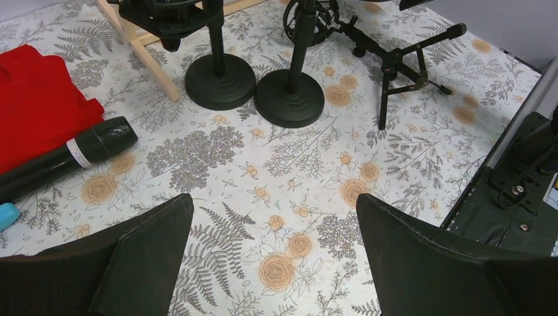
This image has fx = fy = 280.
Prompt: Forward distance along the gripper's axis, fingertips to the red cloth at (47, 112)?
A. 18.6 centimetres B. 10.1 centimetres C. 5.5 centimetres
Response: A.

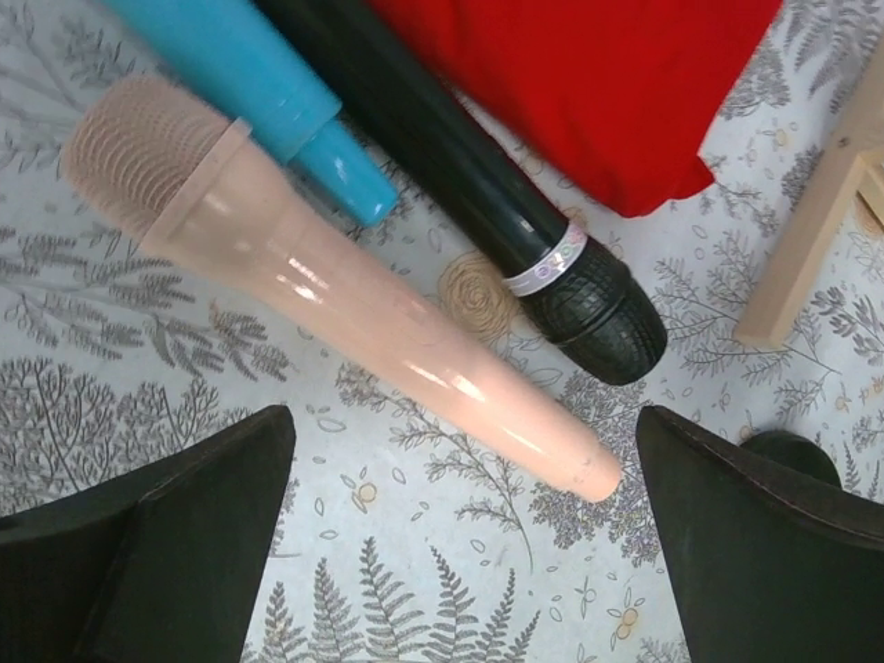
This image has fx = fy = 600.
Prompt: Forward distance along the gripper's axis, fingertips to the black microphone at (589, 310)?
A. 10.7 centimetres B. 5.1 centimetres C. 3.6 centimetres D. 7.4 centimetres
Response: D.

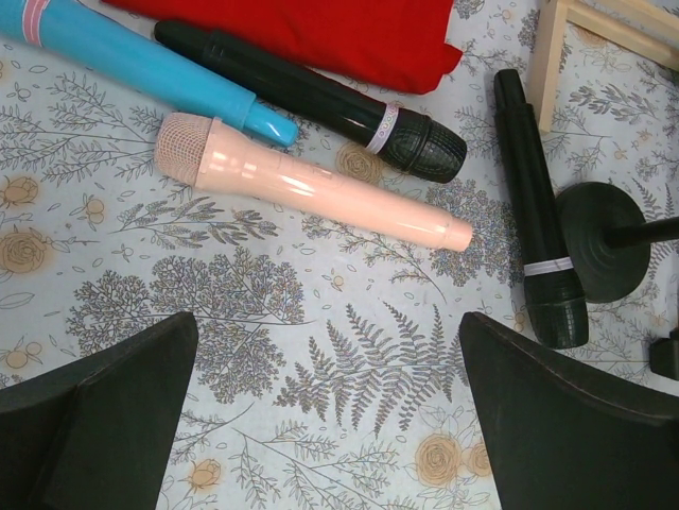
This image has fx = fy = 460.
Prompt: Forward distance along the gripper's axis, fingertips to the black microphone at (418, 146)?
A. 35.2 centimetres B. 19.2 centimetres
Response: B.

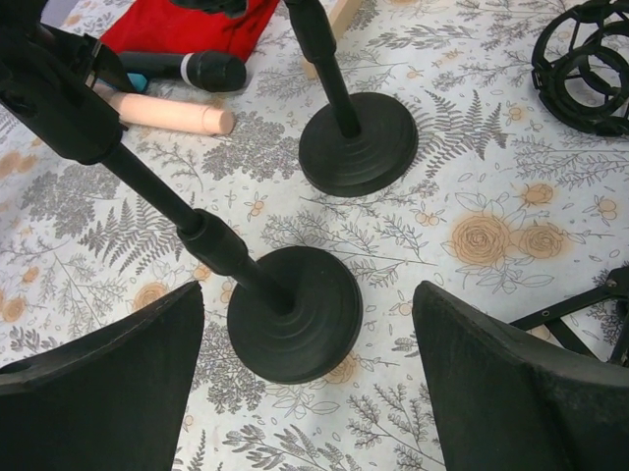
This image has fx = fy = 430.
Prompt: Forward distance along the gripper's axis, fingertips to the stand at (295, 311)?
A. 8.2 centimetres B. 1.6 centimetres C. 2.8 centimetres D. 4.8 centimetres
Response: A.

